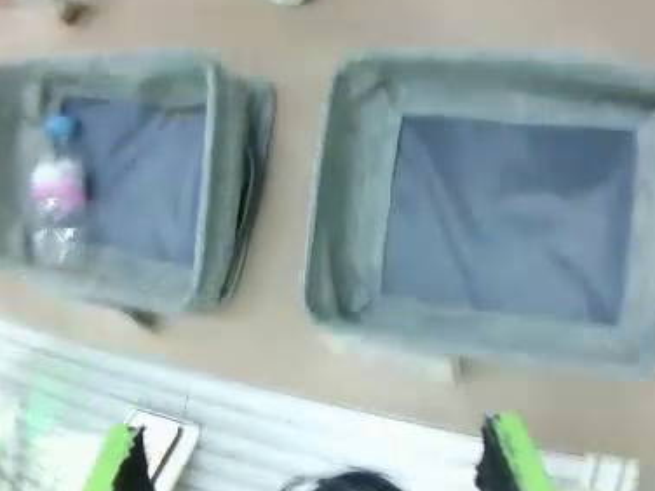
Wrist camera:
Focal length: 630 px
From the lens, the point at (432,215) is about 52.2 centimetres away.
Seen from the camera, the point at (129,202) lies at a depth of 62.6 centimetres.
Seen from the camera, of the point at (434,443) and the point at (30,350) the further one is the point at (30,350).
Between the point at (434,443) and the point at (432,215), the distance is 26.2 centimetres.
The point at (225,359) and the point at (617,58) differ in depth, and the closer of them is the point at (617,58).
The point at (317,279) lies at roughly 48.6 centimetres from the camera.
